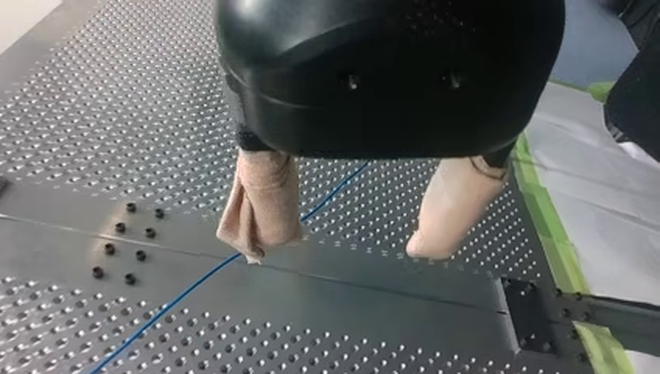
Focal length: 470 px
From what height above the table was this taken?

41.1 cm

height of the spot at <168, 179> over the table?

0.0 cm

